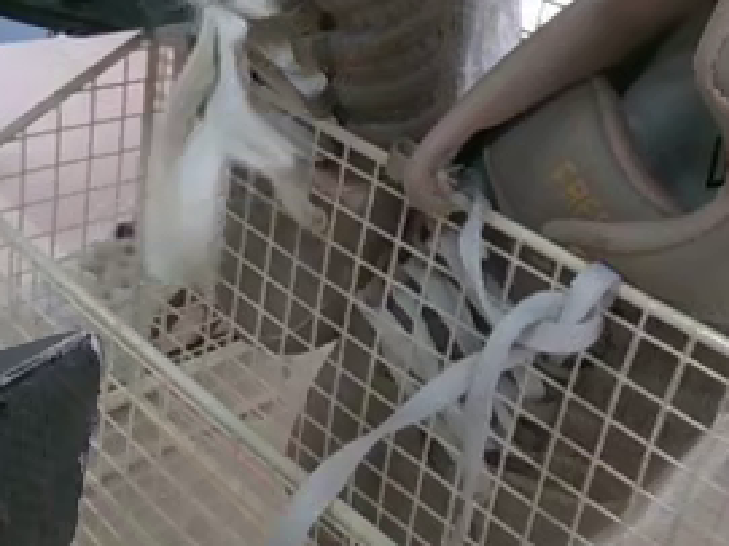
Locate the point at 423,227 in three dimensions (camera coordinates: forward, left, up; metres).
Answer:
(0.265, -0.015, 0.012)

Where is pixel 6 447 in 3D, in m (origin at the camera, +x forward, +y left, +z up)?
(0.082, 0.027, -0.013)

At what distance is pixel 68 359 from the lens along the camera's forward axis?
0.095m

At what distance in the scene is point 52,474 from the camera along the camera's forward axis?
92mm

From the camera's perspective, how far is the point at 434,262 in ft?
0.851

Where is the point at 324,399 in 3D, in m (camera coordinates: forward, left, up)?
(0.314, 0.012, -0.037)

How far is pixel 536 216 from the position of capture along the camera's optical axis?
243mm

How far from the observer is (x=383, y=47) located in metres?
0.259

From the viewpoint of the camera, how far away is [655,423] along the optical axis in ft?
0.813

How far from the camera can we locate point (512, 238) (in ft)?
0.795

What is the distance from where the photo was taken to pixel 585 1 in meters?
0.223

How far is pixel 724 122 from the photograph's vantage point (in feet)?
0.639
